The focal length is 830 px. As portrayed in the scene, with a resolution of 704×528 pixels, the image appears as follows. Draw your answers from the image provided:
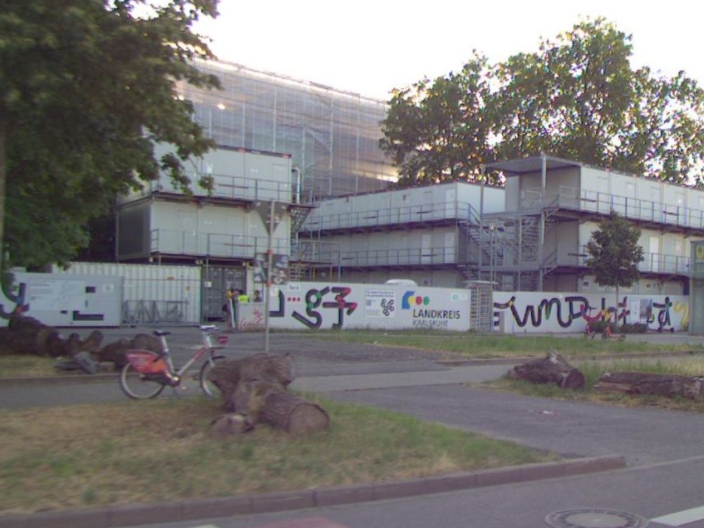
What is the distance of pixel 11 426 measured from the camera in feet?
31.4

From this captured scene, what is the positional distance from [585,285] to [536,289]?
4346mm

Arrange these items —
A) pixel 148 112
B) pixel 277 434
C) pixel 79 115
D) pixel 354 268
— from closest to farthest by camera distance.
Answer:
pixel 277 434 → pixel 148 112 → pixel 79 115 → pixel 354 268

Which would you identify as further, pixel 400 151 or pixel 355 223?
pixel 400 151

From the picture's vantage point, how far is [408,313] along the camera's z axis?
1449 inches

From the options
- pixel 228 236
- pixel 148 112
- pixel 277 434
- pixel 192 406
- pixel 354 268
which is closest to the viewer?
pixel 277 434

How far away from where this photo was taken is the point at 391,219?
60342 millimetres

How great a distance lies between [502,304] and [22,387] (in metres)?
28.8

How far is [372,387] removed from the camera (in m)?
14.2

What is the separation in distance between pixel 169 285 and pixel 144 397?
1040 inches

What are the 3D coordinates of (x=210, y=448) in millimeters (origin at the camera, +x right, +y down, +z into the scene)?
(-1362, 1750, 8309)

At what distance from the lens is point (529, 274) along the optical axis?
146ft

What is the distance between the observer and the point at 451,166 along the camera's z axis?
214ft

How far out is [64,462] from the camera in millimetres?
7523

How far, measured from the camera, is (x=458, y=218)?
178 feet

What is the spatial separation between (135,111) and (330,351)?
11586 millimetres

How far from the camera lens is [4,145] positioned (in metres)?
9.92

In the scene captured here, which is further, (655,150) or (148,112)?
(655,150)

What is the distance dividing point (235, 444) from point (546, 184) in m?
39.6

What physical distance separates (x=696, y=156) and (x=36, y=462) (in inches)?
2438

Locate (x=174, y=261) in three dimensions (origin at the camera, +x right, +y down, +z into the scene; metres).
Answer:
(-8.50, -0.06, 42.14)

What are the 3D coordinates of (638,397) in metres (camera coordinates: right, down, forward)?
(4.66, 2.07, 12.84)

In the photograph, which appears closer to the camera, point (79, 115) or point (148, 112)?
point (148, 112)
